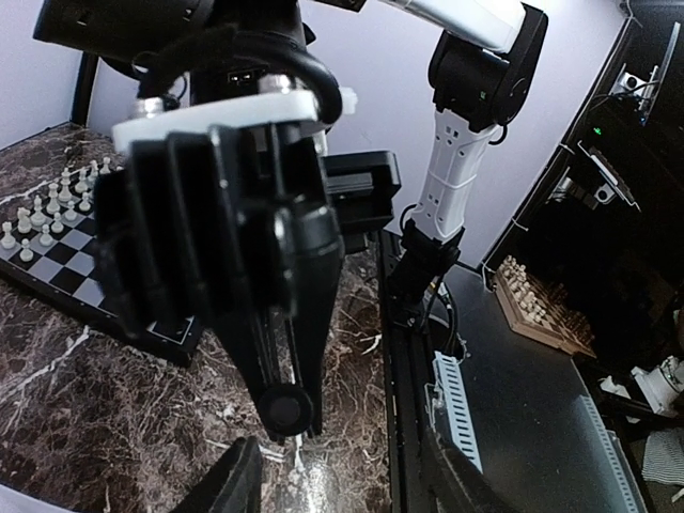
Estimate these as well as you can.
From the camera's viewpoint, the closer of the spot at pixel [610, 186] and the spot at pixel [538, 465] is the spot at pixel [538, 465].
From the camera's viewpoint, the closer of the spot at pixel [109, 325] and the spot at pixel [554, 195] is the spot at pixel [109, 325].
From the lens, the spot at pixel [106, 441] is about 9.1in away.
The range from the camera to the spot at pixel [546, 320] is 27.6in.
The picture puts the spot at pixel [152, 378] at a depth of 11.8in.
The straight-line distance between the spot at pixel [109, 325] and the spot at pixel [554, 195] is 32.4in.
